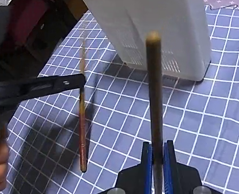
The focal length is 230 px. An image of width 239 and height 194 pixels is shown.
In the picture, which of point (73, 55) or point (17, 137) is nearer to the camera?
point (17, 137)

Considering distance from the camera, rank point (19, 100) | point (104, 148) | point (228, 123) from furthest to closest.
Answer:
point (104, 148) > point (228, 123) > point (19, 100)

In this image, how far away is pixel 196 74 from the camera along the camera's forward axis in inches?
11.31

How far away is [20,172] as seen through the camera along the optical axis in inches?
13.87

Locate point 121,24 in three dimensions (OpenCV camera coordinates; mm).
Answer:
(1, -90, 269)

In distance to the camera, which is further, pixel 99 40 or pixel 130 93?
pixel 99 40

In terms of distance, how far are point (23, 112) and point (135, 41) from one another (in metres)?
0.28

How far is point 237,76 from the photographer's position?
0.901 ft

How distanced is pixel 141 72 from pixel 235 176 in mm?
210

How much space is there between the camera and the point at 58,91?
0.21m

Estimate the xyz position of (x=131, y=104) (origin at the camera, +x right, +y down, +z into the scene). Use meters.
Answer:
(0.017, 0.011, 0.329)

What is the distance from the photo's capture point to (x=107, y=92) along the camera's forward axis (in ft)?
1.19

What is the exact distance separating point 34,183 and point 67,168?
7.2cm

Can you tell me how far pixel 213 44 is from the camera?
0.32m

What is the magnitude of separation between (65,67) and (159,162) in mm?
374

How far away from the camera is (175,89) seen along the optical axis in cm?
30.8

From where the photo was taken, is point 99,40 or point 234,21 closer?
point 234,21

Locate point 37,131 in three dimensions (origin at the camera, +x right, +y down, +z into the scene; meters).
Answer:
(-0.148, 0.062, 0.386)

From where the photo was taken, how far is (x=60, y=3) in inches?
57.52

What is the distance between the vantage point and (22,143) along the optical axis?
387mm

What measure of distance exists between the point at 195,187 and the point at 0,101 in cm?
16.8

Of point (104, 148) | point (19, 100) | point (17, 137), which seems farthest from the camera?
point (17, 137)

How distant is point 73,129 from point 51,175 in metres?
0.08
